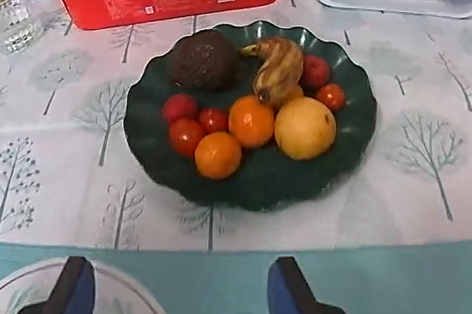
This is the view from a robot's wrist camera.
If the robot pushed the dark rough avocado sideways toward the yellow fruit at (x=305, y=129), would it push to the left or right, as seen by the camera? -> Right
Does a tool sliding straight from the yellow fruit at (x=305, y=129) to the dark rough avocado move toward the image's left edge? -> Yes
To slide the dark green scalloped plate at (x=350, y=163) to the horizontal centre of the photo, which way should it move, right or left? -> Left
